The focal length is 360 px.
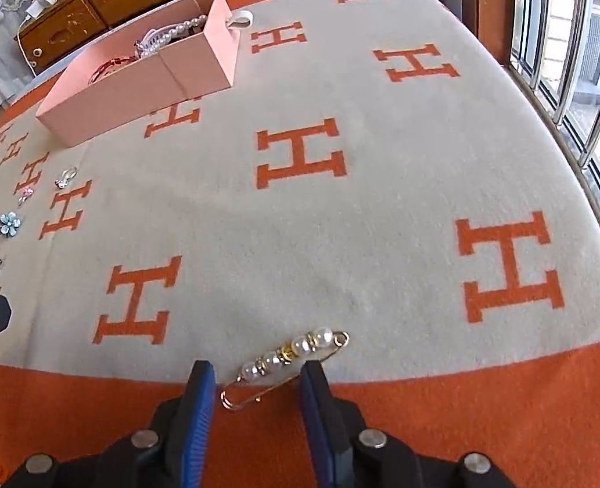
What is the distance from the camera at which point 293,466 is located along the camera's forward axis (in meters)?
0.109

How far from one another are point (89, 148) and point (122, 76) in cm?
7.4

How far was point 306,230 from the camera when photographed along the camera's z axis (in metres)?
0.158

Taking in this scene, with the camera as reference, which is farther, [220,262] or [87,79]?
[87,79]

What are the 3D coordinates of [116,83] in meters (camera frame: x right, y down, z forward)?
(-0.131, -0.124, 0.220)

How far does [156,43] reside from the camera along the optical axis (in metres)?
0.247

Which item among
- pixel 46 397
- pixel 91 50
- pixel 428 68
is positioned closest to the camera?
pixel 46 397

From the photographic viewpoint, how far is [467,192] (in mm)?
150

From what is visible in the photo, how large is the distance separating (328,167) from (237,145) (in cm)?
5.9

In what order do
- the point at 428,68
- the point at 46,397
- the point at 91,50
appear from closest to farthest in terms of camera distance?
1. the point at 46,397
2. the point at 428,68
3. the point at 91,50

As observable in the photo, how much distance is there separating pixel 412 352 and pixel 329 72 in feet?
0.601

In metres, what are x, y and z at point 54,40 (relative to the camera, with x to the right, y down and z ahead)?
(-0.787, -0.722, 0.842)

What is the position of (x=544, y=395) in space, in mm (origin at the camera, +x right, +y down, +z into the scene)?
(93, 52, 100)

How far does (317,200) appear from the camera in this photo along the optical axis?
0.166m

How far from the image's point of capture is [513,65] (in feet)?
2.245

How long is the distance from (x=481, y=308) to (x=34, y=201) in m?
0.325

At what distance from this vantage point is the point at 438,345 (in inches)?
4.74

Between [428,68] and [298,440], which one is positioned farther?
[428,68]

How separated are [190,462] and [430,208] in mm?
134

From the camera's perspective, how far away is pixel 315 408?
91mm

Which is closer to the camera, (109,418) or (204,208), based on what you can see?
(109,418)

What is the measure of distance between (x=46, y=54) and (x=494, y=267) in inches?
54.36

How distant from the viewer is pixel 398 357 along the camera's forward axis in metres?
0.122
